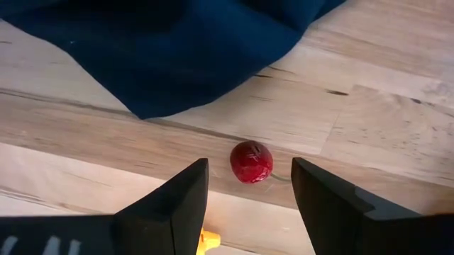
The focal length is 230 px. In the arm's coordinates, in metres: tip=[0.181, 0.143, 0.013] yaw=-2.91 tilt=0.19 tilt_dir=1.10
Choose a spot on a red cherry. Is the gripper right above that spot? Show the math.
Red cherry: at (251, 158)
Where the gripper would land: (254, 151)
Error right in the picture: about -0.002 m
Error up in the picture: about -0.003 m
Picture right, in the arm's axes = (cos(yaw), sin(yaw)) = (cos(-2.91), sin(-2.91)) = (-0.973, -0.230)
Picture up, in the arm's axes = (-sin(yaw), cos(yaw)) = (0.230, -0.973)
Move = error right * picture right + error up * picture up = -0.002 * (-0.973, -0.230) + (-0.003) * (0.230, -0.973) = (0.001, 0.003) m
New position = tip + move = (0.181, 0.143) + (0.001, 0.003) = (0.182, 0.146) m
Length of the move = sqrt(0.001^2 + 0.003^2) = 0.003 m
Lined up (within 0.02 m)? 0.003 < 0.02, so yes
